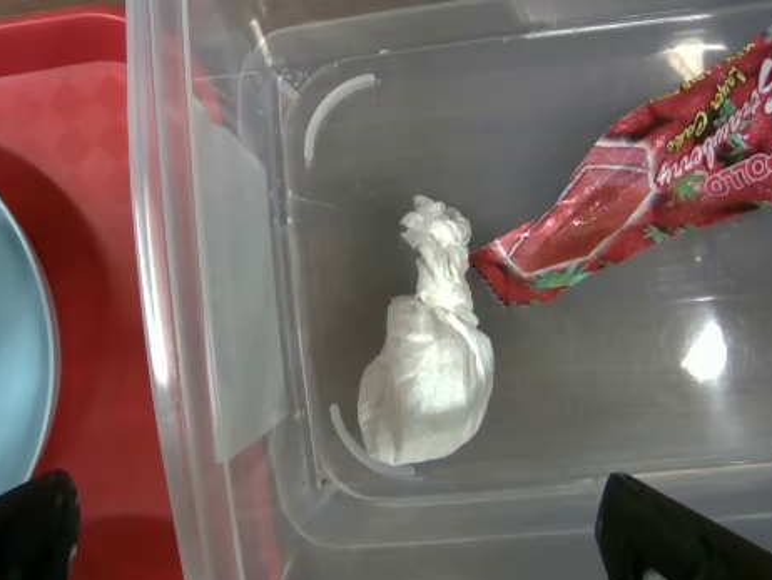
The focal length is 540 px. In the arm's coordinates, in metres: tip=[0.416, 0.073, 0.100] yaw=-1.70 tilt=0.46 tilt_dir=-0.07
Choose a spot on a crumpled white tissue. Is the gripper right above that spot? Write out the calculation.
Crumpled white tissue: pixel (430, 376)
Going straight down, the gripper lands at: (347, 402)
Offset right in the image ≈ 0.025 m
Offset up in the image ≈ 0.014 m
Image right, in the arm's axes = (cos(yaw), sin(yaw)) = (cos(-1.70), sin(-1.70)) = (-0.129, -0.992)
Image up, in the arm's axes = (-sin(yaw), cos(yaw)) = (0.992, -0.129)
Move = offset right * image right + offset up * image up = 0.025 * (-0.129, -0.992) + 0.014 * (0.992, -0.129) = (0.011, -0.027) m
Target = tip + move = (0.416, 0.073) + (0.011, -0.027) = (0.427, 0.046) m
Length of the move = sqrt(0.011^2 + (-0.027)^2) = 0.029 m
Lined up (within 0.02 m)? 0.029 >= 0.02, so no
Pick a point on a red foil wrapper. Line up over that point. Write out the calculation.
Red foil wrapper: pixel (660, 159)
Going straight down, the gripper lands at: (347, 402)
Offset right in the image ≈ 0.105 m
Offset up in the image ≈ 0.086 m
Image right, in the arm's axes = (cos(yaw), sin(yaw)) = (cos(-1.70), sin(-1.70)) = (-0.129, -0.992)
Image up, in the arm's axes = (-sin(yaw), cos(yaw)) = (0.992, -0.129)
Move = offset right * image right + offset up * image up = 0.105 * (-0.129, -0.992) + 0.086 * (0.992, -0.129) = (0.072, -0.115) m
Target = tip + move = (0.416, 0.073) + (0.072, -0.115) = (0.488, -0.042) m
Length of the move = sqrt(0.072^2 + (-0.115)^2) = 0.136 m
Lined up before moving (within 0.02 m)? 0.136 >= 0.02, so no
